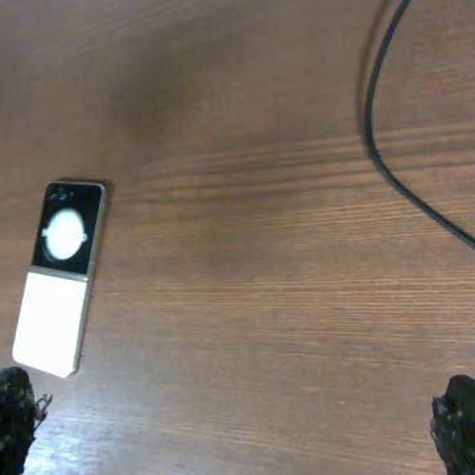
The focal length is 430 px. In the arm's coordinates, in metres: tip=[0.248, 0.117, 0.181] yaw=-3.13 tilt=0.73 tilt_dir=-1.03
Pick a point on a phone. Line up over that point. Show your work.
Phone: pixel (57, 285)
Going straight down, the gripper lands at: (367, 345)
Gap right in the image ≈ -0.265 m
Gap up in the image ≈ 0.042 m
Image right, in the arm's axes = (cos(yaw), sin(yaw)) = (cos(-3.13), sin(-3.13)) = (-1.000, -0.012)
Image up, in the arm's axes = (-sin(yaw), cos(yaw)) = (0.012, -1.000)
Move = gap right × image right + gap up × image up = -0.265 × (-1.000, -0.012) + 0.042 × (0.012, -1.000) = (0.266, -0.039) m
Goal = tip + move = (0.248, 0.117) + (0.266, -0.039) = (0.514, 0.078) m
Length of the move = √(0.266² + (-0.039)²) = 0.269 m
Lined up already (within 0.02 m)? 0.269 ≥ 0.02, so no
